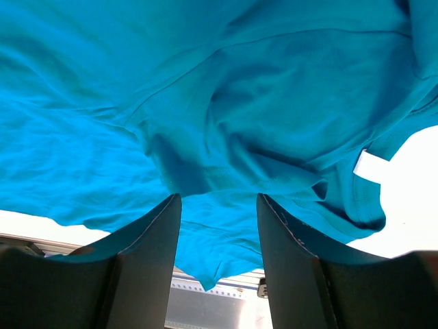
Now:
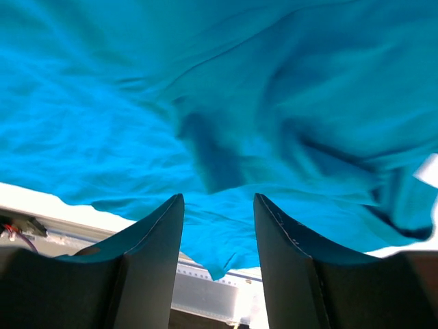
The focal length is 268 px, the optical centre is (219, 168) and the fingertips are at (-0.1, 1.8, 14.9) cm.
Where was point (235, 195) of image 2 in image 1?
[208, 203]
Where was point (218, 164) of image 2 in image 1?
[183, 175]
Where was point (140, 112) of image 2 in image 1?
[115, 136]
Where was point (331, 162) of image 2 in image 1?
[277, 165]
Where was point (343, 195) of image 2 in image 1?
[293, 194]
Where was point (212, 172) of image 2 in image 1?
[177, 182]
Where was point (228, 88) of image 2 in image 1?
[180, 110]
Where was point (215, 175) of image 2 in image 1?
[180, 184]
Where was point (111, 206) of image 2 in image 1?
[101, 223]
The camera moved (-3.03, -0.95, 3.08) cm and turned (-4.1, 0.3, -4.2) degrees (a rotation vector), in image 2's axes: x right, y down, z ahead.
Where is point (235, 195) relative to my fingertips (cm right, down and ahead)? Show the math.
Match in image 1: (208, 203)
Lens distortion: small
Without the rotation = (208, 203) rotated by (4.1, -0.3, 4.2) degrees = (205, 183)
Parallax in x = 205 - 235 = -30 px
Pixels from centre = 205 - 219 = -14 px
Depth = (focal length * move right - pixels from centre * move ahead) / parallax = (268 * (-3.03) - (-14) * 3.08) / (-30) = (-812.04 - (-43.12)) / (-30) = -768.92 / (-30) = 25.6 cm
Right of the camera = (x - centre x) * depth / focal length = (235 - 219) * 25.6 / 268 = 1.5 cm
Down from the camera = (y - centre y) * depth / focal length = (195 - 168) * 25.6 / 268 = 2.6 cm
From the fingertips = (right, down, depth) - fingertips = (1.5, 2.6, 25.6) - (-0.1, 1.8, 14.9) = (1.6, 0.8, 10.7) cm
If I closed now, would that point be between the fingertips? no
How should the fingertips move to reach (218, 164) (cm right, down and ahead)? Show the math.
Match in image 1: (183, 175)
Lens distortion: small
Without the rotation = (183, 175) rotated by (4.1, -0.3, 4.2) degrees = (182, 153)
Parallax in x = 182 - 218 = -36 px
Pixels from centre = 182 - 219 = -37 px
Depth = (focal length * move right - pixels from centre * move ahead) / parallax = (268 * (-3.03) - (-37) * 3.08) / (-36) = (-812.04 - (-113.96)) / (-36) = -698.08 / (-36) = 19.4 cm
Right of the camera = (x - centre x) * depth / focal length = (218 - 219) * 19.4 / 268 = -0.1 cm
Down from the camera = (y - centre y) * depth / focal length = (164 - 168) * 19.4 / 268 = -0.3 cm
From the fingertips = (right, down, depth) - fingertips = (-0.1, -0.3, 19.4) - (-0.1, 1.8, 14.9) = (0.0, -2.1, 4.5) cm
If I closed now, would that point be between the fingertips? no
